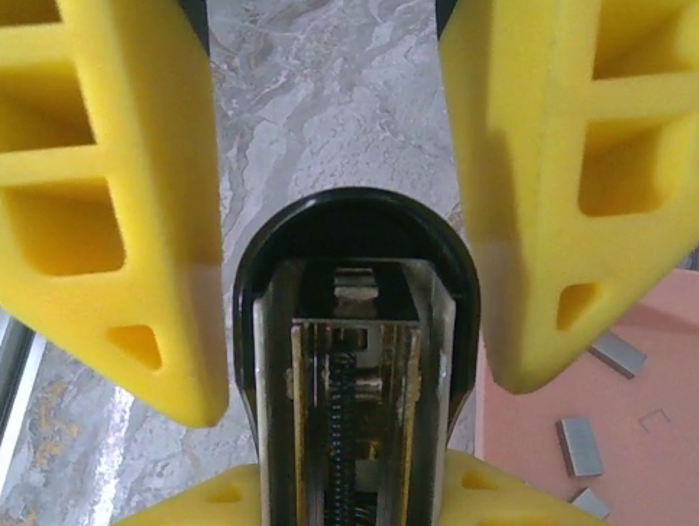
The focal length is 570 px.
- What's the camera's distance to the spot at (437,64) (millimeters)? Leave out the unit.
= 361
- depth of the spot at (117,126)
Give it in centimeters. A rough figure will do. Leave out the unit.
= 5
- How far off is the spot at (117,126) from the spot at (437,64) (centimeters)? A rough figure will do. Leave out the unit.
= 34
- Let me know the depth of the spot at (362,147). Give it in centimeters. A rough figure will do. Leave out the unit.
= 32
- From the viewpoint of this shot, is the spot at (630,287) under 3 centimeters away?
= no
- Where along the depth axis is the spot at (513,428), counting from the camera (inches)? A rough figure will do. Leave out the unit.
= 10
